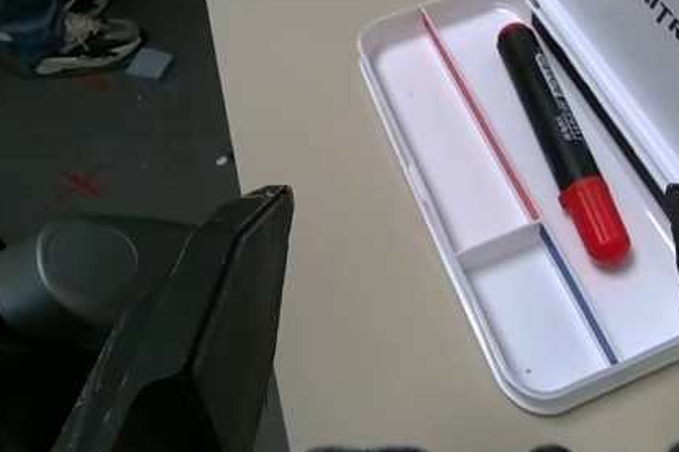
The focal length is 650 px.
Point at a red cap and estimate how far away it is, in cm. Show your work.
Location: (587, 200)
Endpoints: (576, 180), (617, 262)
Size in pixels = sqrt((617 - 576)^2 + (262 - 180)^2) = 92 px
Physical size ≈ 3.4 cm
Distance = focal length * physical size / size in pixels = 650 * 3.4 / 92 = 24.0 cm
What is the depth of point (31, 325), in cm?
38.7
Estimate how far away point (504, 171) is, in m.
0.267
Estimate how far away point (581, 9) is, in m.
0.281
